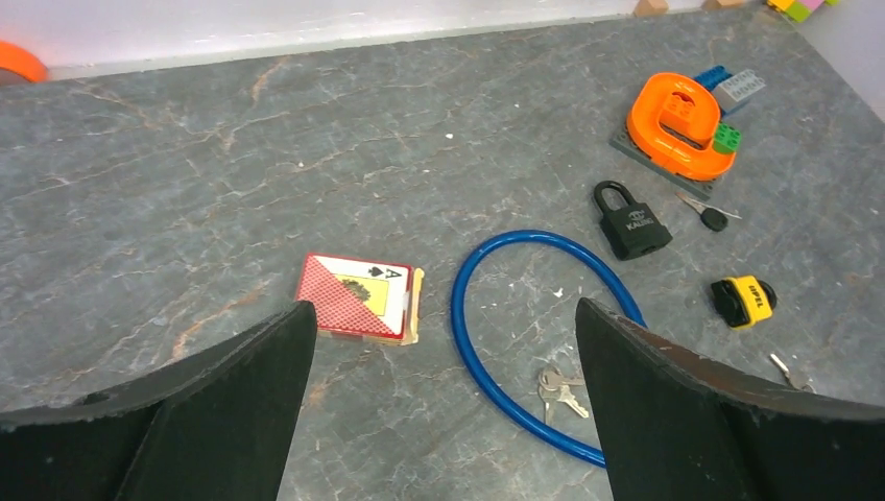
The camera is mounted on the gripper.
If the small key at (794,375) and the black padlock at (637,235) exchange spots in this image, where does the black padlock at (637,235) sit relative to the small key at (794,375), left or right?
right
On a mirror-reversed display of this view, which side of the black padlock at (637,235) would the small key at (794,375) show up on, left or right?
left
